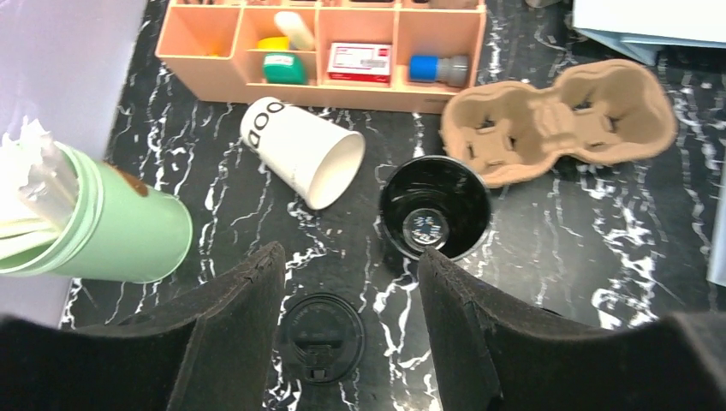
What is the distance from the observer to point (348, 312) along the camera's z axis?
371mm

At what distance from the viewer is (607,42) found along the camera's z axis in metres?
0.397

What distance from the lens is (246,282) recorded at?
10.0 centimetres

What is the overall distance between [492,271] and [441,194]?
9.9 centimetres

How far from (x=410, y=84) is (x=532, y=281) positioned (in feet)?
0.832

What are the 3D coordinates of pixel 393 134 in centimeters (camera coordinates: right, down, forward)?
(4.2, -8.5, 42.4)

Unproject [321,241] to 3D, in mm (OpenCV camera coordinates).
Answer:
(-38, 35, 402)

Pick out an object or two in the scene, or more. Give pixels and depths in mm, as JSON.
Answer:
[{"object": "open black cup", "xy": [435, 218], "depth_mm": 386}, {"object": "black lid", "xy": [321, 336], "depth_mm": 366}, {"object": "orange organizer", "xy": [321, 43], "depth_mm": 389}, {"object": "white paper cup", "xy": [300, 152], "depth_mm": 345}, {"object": "pulp carrier", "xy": [556, 119], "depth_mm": 356}]

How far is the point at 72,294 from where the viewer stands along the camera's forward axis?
0.418 m

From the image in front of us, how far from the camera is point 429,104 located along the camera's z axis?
0.406 meters

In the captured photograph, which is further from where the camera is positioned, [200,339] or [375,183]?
[375,183]

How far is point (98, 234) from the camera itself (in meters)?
0.293

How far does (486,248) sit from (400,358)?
141mm

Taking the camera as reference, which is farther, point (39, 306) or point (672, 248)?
point (39, 306)

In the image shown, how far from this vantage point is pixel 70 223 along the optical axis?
0.866 feet

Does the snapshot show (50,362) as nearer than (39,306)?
Yes

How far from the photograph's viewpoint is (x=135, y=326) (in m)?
0.069

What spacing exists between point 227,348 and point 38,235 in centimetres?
30.4
